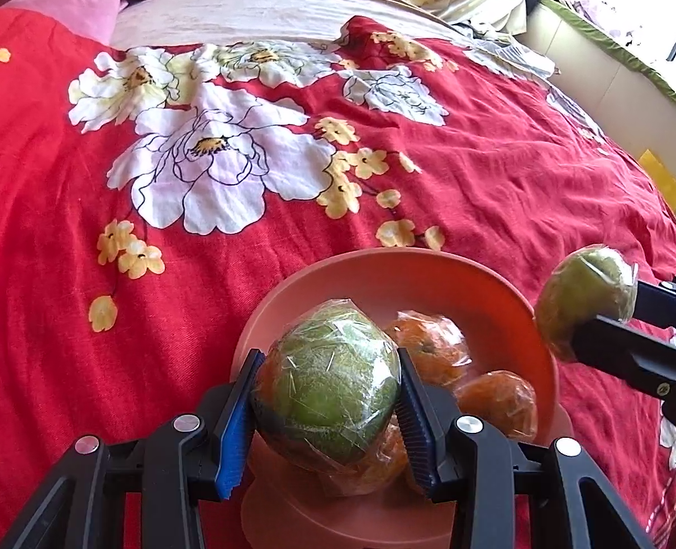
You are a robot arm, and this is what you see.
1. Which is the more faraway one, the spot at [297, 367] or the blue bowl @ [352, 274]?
I can't answer that: there isn't a blue bowl in the photo.
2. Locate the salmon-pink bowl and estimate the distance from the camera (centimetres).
[416, 277], 17 cm
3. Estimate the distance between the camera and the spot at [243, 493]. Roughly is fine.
From the lens, the spot at [243, 493] is about 11 cm away.
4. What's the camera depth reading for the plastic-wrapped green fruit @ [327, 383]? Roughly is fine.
From the viewpoint of this photo, the plastic-wrapped green fruit @ [327, 383] is 9 cm away.
